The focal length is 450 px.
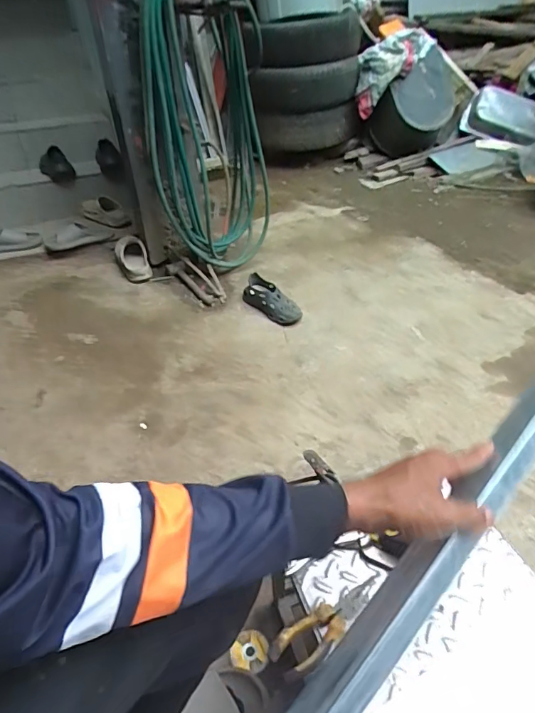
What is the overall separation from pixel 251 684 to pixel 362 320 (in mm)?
1127

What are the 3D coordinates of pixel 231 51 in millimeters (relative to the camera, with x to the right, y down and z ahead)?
(-151, -1282, 1879)

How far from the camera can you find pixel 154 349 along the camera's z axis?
144.2 centimetres

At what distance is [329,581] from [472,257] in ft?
5.961

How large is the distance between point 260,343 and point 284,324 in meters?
0.152

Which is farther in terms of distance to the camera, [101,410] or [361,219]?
[361,219]

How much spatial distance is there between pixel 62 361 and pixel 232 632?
1178 millimetres

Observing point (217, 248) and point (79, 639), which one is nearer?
point (79, 639)

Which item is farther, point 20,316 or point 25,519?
point 20,316

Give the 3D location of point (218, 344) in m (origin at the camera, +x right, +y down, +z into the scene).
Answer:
(-0.164, -0.041, 1.477)

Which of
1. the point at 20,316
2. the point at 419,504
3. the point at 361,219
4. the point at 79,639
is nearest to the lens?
the point at 79,639

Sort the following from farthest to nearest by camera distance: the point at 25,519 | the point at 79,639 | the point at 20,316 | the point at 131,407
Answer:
1. the point at 20,316
2. the point at 131,407
3. the point at 79,639
4. the point at 25,519

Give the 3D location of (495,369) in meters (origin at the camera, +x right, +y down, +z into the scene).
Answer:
(0.703, 0.041, 1.377)

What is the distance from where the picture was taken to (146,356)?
56.02 inches

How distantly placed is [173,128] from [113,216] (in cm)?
65.3

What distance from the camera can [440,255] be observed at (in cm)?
205.8

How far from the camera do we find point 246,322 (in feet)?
5.311

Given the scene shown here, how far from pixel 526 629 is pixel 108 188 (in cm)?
208.3

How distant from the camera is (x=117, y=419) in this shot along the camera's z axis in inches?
48.40

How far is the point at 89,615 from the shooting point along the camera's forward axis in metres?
0.291

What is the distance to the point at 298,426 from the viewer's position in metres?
1.216

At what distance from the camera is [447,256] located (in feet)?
6.646

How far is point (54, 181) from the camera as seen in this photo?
77.57 inches
